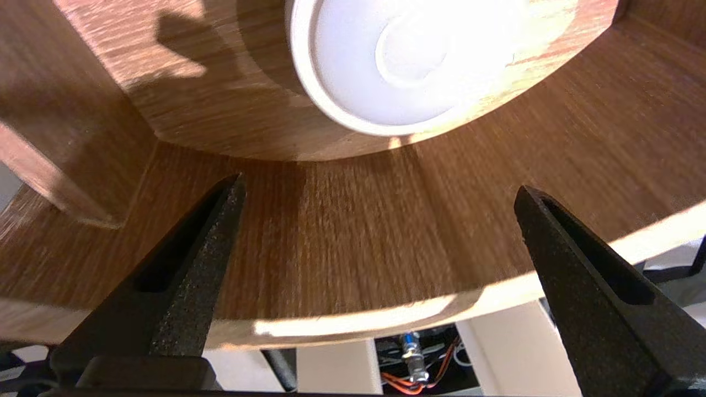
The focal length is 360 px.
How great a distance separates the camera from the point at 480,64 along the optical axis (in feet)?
0.415

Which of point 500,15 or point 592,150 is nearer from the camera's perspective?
point 500,15

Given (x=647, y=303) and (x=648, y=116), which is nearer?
(x=647, y=303)

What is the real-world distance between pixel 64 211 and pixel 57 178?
16mm

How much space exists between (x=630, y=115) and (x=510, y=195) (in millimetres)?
61

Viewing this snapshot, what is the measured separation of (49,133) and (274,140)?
0.100m

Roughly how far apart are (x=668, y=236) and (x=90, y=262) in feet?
0.723

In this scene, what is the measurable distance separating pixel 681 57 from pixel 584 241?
11.9cm

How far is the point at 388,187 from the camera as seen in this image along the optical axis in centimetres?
19.7

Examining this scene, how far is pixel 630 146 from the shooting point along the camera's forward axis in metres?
0.152

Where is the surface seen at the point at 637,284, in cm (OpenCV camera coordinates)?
(6.8, 1.9, 8.5)

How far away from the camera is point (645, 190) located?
142 millimetres

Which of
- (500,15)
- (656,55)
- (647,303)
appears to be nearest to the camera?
(647,303)

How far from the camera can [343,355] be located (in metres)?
0.214

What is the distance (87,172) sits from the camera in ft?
0.459

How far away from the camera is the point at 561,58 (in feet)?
0.622

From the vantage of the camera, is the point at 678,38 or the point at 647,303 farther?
the point at 678,38

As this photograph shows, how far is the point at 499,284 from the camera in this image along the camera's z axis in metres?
0.150

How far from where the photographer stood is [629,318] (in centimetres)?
7.5

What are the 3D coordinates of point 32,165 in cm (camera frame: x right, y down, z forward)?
(-11.0, -1.3, 12.2)

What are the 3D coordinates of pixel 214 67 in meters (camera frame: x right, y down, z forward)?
(-0.066, -0.065, 0.171)

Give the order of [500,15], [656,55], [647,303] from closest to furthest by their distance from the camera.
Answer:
1. [647,303]
2. [500,15]
3. [656,55]
